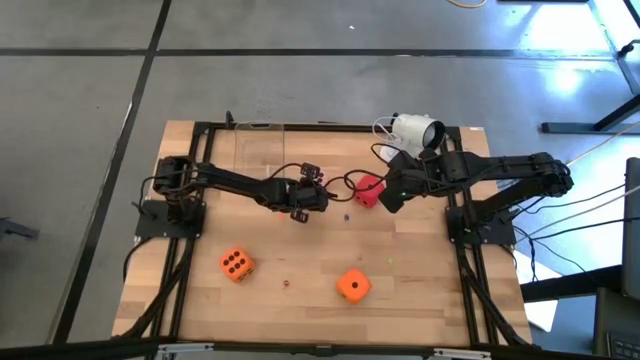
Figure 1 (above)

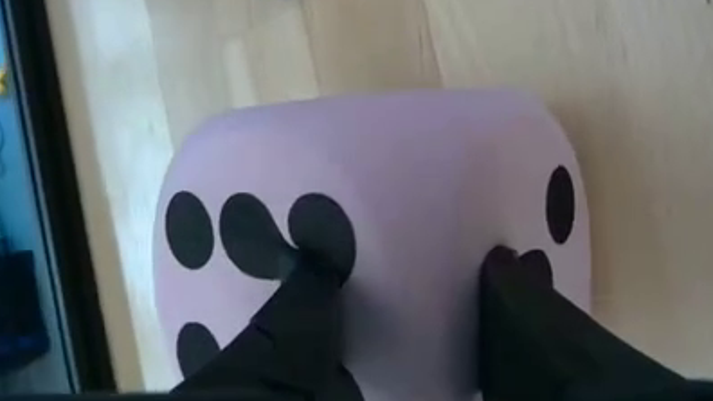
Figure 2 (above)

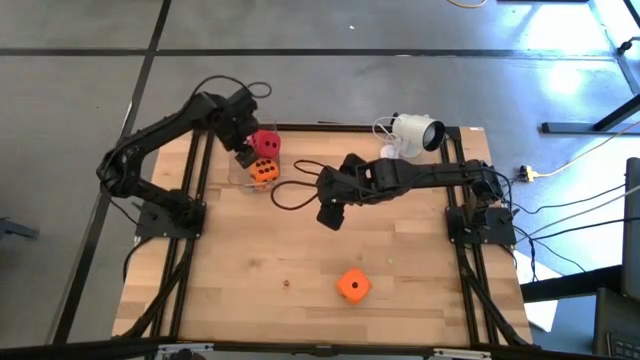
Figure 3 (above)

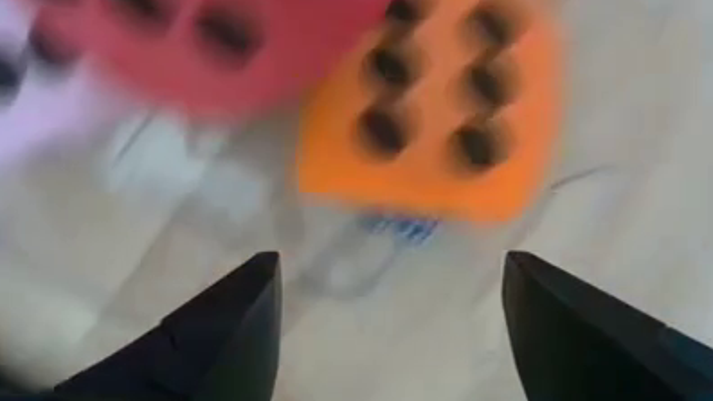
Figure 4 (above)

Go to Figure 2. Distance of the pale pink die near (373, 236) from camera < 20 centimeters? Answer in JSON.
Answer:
{"result": true}
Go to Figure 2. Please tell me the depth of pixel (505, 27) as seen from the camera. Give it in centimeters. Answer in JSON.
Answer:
{"result_cm": 15.2}
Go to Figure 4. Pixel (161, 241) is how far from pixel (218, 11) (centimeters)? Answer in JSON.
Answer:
{"result_cm": 17.6}
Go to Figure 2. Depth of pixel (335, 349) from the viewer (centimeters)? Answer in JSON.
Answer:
{"result_cm": 8.6}
